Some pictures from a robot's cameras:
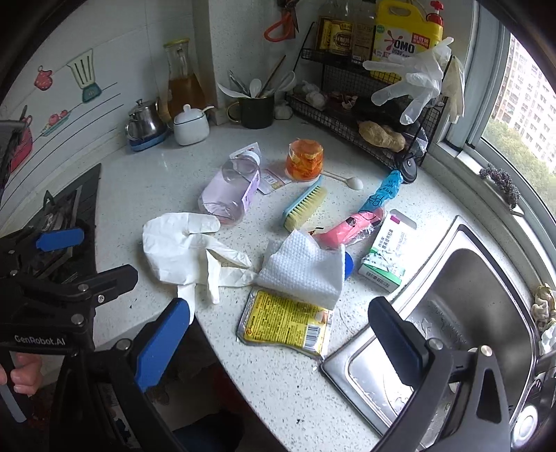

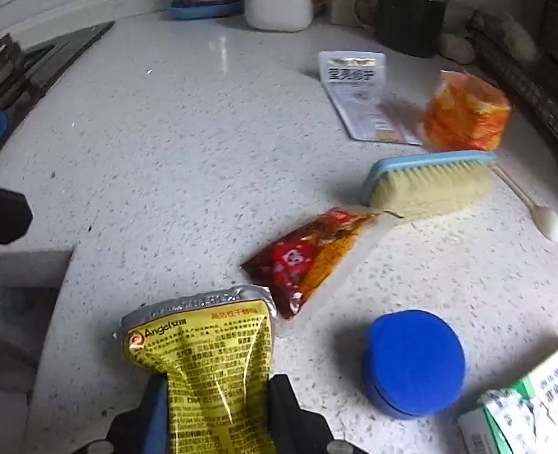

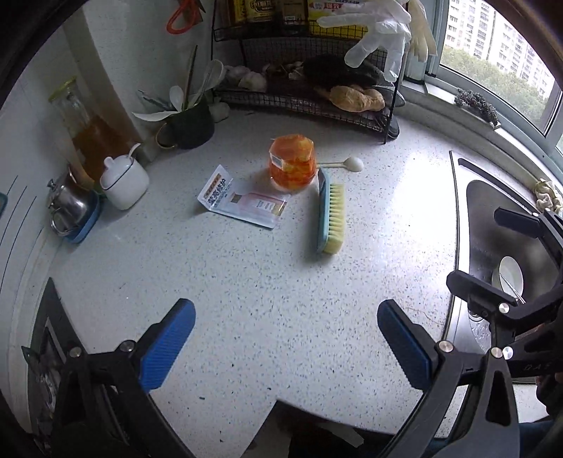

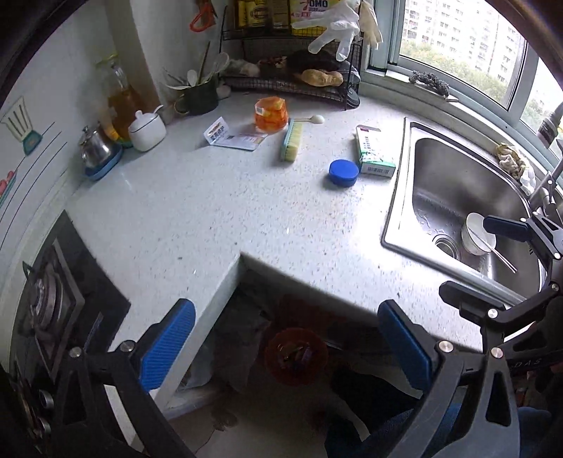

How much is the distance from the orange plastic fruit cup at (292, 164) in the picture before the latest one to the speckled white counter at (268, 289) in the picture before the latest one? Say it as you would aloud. Six inches
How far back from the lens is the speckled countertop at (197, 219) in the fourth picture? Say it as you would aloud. Twelve inches
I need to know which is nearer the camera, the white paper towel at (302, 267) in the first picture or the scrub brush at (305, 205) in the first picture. The white paper towel
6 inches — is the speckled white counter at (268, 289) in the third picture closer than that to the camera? No
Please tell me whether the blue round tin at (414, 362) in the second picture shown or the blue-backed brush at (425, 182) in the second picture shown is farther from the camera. The blue-backed brush
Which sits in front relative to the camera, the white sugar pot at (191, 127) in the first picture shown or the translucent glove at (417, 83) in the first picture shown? The translucent glove
